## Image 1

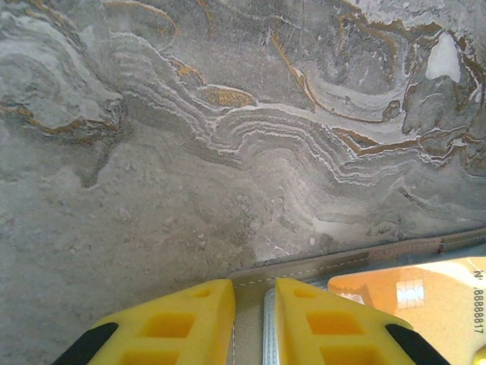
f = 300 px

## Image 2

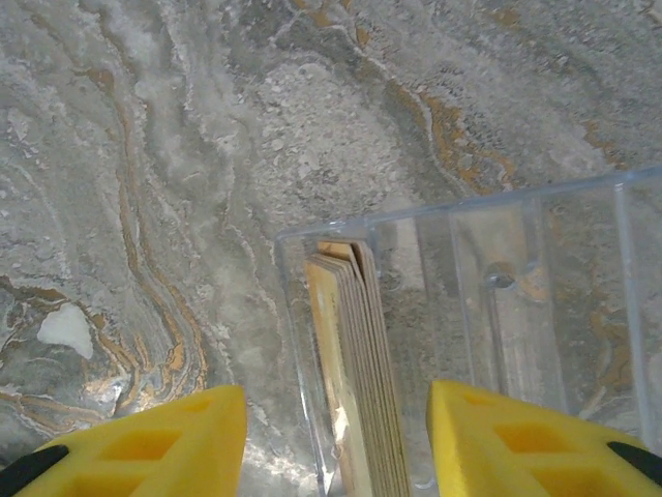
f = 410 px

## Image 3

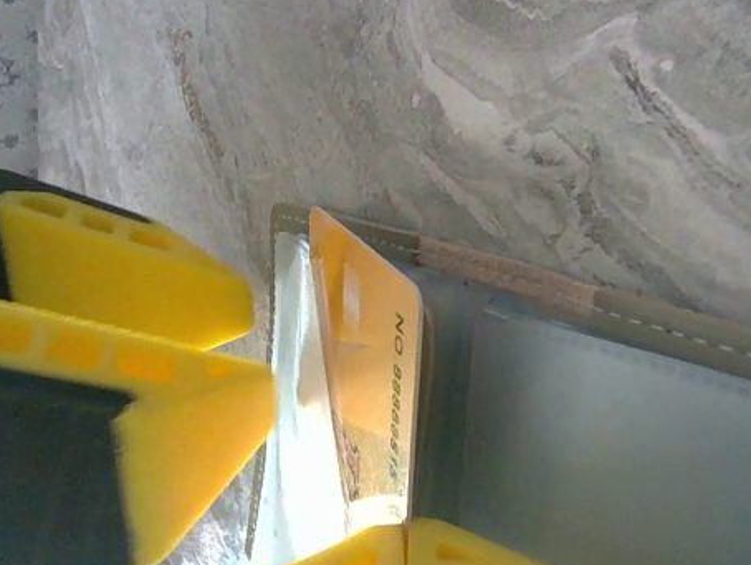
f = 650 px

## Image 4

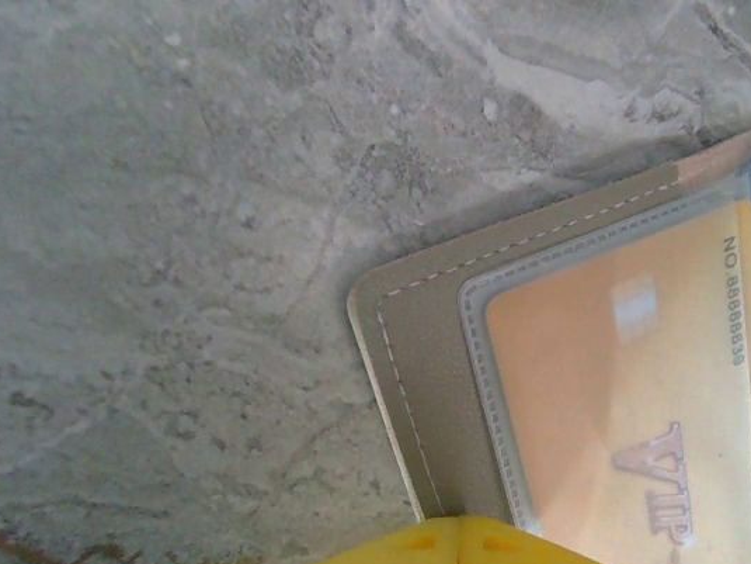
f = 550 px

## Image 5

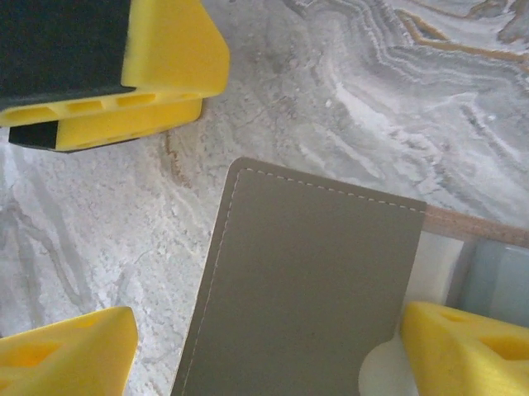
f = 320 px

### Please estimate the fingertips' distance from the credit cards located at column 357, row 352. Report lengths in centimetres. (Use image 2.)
1.4

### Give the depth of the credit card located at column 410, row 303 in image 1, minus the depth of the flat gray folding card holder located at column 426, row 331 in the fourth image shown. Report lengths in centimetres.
2.4

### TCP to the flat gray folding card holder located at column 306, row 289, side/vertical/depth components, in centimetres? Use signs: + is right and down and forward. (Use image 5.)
[1.1, -0.9, 0.3]

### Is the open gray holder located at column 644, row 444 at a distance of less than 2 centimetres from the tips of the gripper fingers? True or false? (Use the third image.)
false

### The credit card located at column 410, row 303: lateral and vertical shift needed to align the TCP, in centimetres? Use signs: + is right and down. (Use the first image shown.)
[5.7, 1.2]

